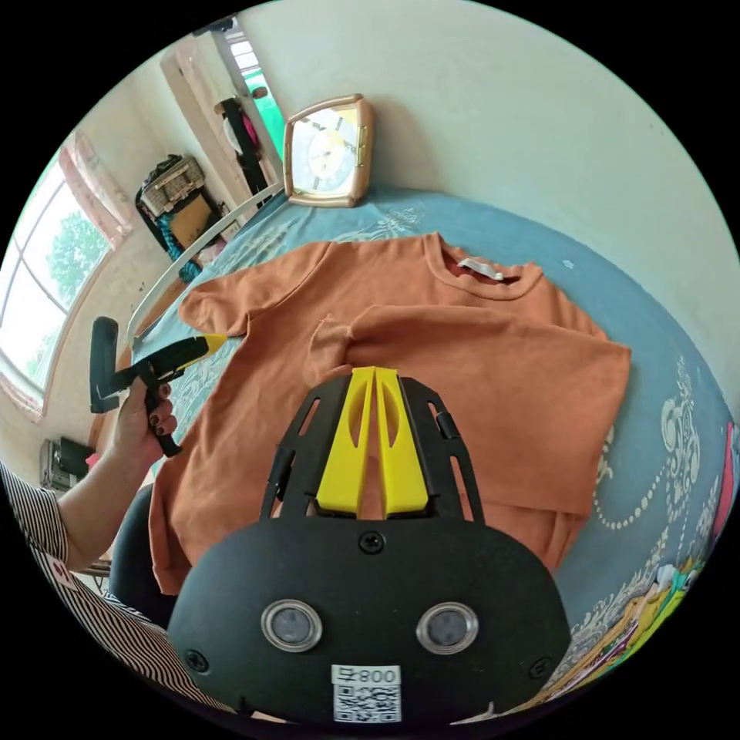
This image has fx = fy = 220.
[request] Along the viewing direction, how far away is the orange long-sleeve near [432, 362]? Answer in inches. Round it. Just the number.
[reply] 12
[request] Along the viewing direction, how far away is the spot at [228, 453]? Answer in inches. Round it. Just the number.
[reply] 12
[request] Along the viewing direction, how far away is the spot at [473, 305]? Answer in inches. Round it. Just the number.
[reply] 13
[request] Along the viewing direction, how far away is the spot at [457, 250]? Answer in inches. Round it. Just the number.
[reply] 15
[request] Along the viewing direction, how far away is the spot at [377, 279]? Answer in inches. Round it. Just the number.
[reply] 16
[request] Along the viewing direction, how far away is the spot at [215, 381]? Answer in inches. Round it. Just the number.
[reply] 16
